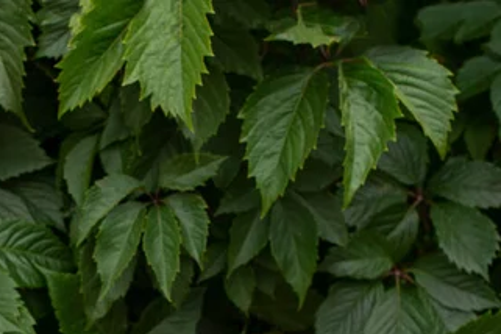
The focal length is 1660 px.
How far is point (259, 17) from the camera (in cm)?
155.7
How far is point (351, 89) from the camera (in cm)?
146.5
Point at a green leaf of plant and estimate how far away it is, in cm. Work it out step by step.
Location: (364, 120)
Opposite edges: (347, 205), (369, 63)
Apparent span = √((369 − 347)² + (205 − 63)²) = 144 px
True span ≈ 12.5 cm
Depth = focal length × true span / apparent span = 1660 × 12.5 / 144 = 144.1 cm
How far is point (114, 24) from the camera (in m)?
1.433
